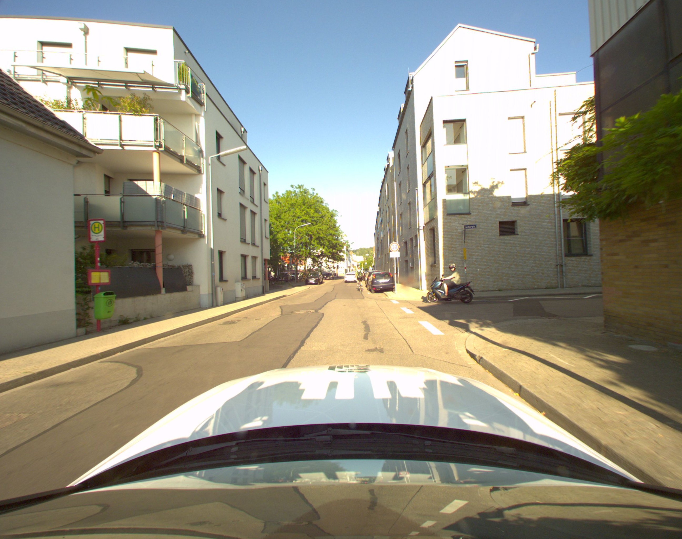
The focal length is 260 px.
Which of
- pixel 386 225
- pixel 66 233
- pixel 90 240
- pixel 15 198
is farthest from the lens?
pixel 386 225

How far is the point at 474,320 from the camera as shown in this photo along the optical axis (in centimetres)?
692

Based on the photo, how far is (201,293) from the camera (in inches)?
459

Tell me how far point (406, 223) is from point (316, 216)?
21682mm

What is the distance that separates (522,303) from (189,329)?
11.2 metres

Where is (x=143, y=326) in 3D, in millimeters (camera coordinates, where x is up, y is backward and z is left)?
(-1568, -6929, 5505)

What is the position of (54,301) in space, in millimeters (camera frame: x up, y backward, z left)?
(-774, -6034, 6881)

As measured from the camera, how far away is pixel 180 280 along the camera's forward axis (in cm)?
1052

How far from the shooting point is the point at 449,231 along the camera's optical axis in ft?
46.7

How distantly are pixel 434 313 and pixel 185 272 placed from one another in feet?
34.2

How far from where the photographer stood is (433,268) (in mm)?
15536

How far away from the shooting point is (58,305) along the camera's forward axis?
20.0 ft

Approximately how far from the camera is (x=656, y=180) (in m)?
2.97

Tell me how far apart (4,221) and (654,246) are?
11984 millimetres

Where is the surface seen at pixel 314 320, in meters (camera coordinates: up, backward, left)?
(-1.52, -7.49, 0.93)

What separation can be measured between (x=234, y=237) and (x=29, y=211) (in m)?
9.21

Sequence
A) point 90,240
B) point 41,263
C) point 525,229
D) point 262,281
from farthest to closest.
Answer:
point 262,281 → point 525,229 → point 90,240 → point 41,263

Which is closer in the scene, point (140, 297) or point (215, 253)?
point (140, 297)

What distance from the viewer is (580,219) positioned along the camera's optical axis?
5.02m

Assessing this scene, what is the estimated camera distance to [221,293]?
41.8ft

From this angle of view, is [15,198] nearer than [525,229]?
Yes

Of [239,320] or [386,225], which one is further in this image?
[386,225]

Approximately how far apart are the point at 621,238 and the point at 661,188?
184 centimetres
